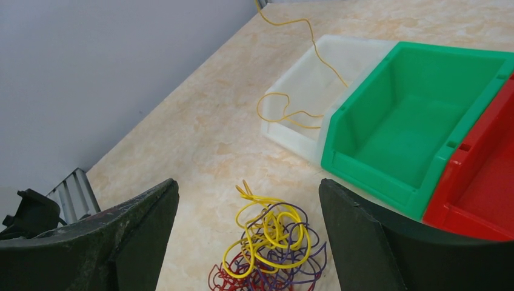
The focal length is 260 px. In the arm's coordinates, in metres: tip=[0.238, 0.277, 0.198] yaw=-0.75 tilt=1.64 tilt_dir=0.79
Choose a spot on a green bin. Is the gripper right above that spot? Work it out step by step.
Green bin: at (412, 133)
Spot straight below the gripper: (326, 282)
Error right in the image ~ 0.141 m
Error up in the image ~ 0.153 m
Image right, in the arm's axes = (cos(yaw), sin(yaw)) = (cos(-0.75), sin(-0.75)) = (0.732, -0.682)
Image up, in the arm's axes = (-sin(yaw), cos(yaw)) = (0.682, 0.732)
Move = error right * image right + error up * image up = 0.141 * (0.732, -0.682) + 0.153 * (0.682, 0.732) = (0.208, 0.016) m
Target = tip + move = (0.238, 0.277) + (0.208, 0.016) = (0.446, 0.293) m
Distance to move = sqrt(0.208**2 + 0.016**2) = 0.209 m
Lined up (within 0.02 m)? 0.209 >= 0.02, so no
